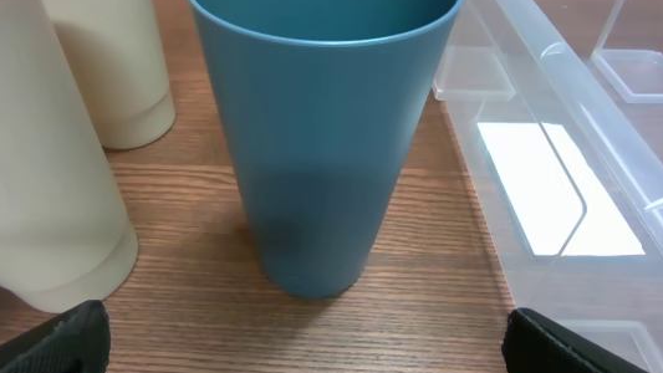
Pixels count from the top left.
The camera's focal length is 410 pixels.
**Question:** Could you figure out which of point <215, 303> and point <15, 110> is farther away?
**Answer:** Point <215, 303> is farther.

**Question:** What's the range from the camera to point <203, 36>, in mm?
**Answer:** Depth: 119 mm.

**Question:** How far into the scene is point <449, 132>, counting from the camera, in mm?
**Answer:** Its depth is about 333 mm.

**Question:** Point <241, 243> is how far from the camera, in mm?
**Answer:** Roughly 255 mm from the viewpoint.

